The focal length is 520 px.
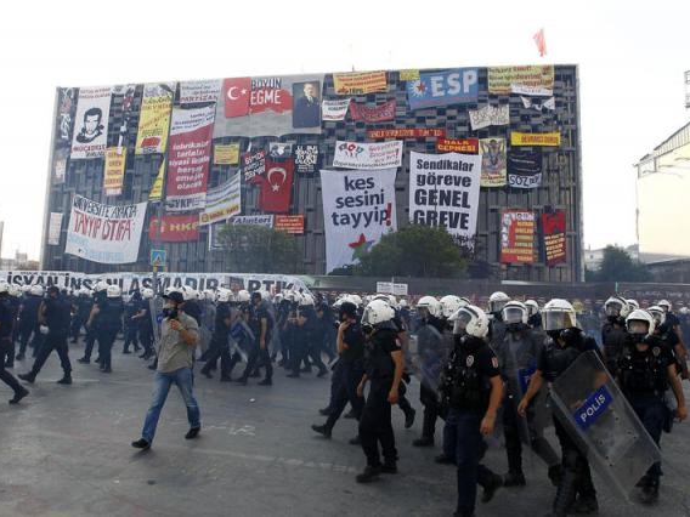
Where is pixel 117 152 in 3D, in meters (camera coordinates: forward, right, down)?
(45.84, -20.08, -9.37)

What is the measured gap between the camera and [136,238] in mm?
40799

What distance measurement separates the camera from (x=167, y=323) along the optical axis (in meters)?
5.83

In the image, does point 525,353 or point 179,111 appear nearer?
point 525,353

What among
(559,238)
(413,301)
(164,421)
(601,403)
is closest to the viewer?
(601,403)

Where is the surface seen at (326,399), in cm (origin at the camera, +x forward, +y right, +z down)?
(872, -32, 237)

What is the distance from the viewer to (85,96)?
155ft

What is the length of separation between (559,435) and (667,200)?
218 ft

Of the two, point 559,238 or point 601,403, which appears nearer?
point 601,403

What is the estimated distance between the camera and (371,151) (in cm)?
4085

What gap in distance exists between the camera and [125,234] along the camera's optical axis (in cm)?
4095

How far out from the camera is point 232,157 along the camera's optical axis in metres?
44.0

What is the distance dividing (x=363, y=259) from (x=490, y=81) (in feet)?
61.9

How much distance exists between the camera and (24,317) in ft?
40.0

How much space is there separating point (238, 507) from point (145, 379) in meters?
6.63

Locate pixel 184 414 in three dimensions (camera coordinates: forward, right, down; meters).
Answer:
(7.06, -2.18, 2.12)

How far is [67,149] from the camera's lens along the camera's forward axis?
48.2m

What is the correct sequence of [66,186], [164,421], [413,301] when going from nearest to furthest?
[164,421] → [413,301] → [66,186]

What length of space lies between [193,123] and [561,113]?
30.5 metres

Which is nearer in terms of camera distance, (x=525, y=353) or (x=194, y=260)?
(x=525, y=353)

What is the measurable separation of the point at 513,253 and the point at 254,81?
25.6 m

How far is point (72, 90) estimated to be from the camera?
1915 inches

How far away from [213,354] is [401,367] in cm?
632
